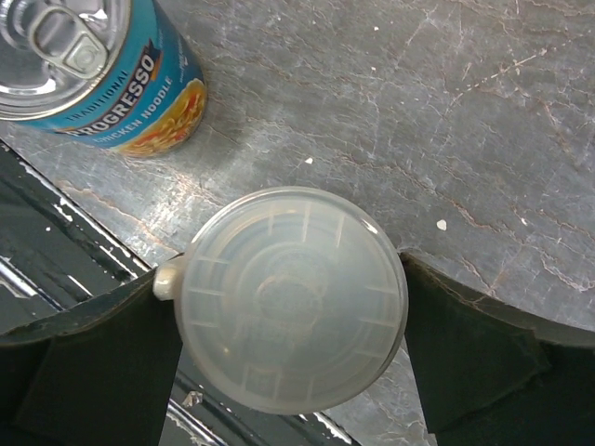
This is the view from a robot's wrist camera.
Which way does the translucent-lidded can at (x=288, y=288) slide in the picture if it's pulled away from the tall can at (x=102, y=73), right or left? right
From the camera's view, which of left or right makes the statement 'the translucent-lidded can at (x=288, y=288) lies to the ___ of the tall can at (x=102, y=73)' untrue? left
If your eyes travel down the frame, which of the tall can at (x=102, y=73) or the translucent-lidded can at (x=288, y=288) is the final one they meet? the translucent-lidded can
